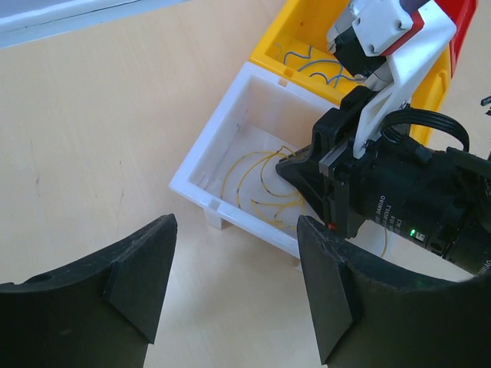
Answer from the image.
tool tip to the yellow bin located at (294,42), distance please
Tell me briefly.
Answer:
Something like 0.258 m.
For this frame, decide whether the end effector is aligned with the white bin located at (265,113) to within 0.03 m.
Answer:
Nope
